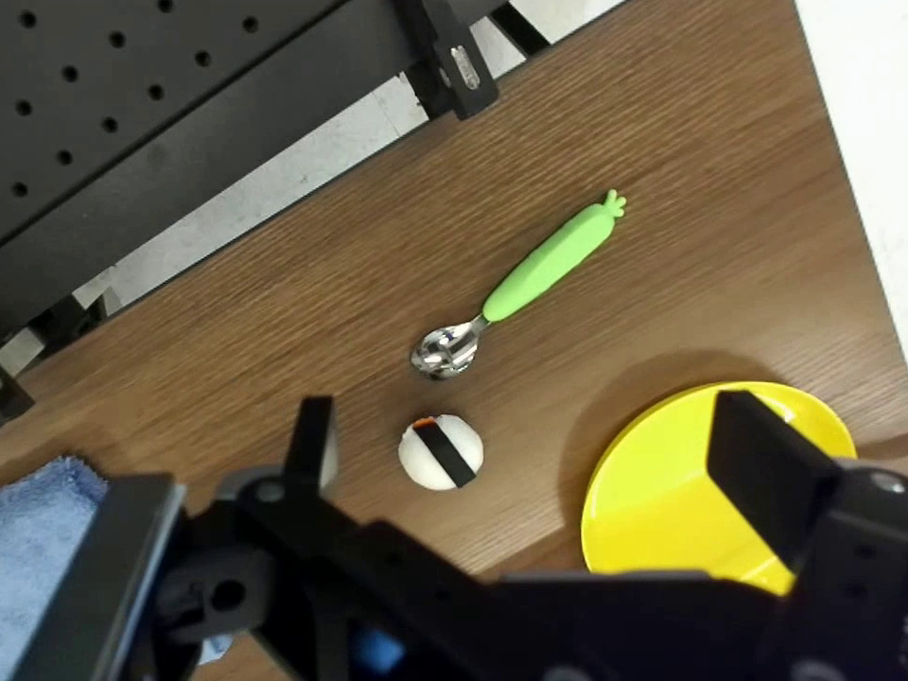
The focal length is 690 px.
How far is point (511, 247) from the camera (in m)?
0.40
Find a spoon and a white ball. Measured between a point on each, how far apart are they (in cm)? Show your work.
Spoon: pixel (442, 356), depth: about 41.0 cm
White ball: pixel (442, 443), depth: about 41.4 cm
Offset across the image: about 5.2 cm
Depth offset = 41.4 - 41.0 = 0.4 cm
Straight-line distance = sqrt(offset across the image^2 + depth offset^2) = sqrt(5.2^2 + 0.4^2) = 5.2 cm
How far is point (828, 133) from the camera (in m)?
0.39
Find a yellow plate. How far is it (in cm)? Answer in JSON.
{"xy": [665, 523], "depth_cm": 46.2}
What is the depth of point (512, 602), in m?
0.08
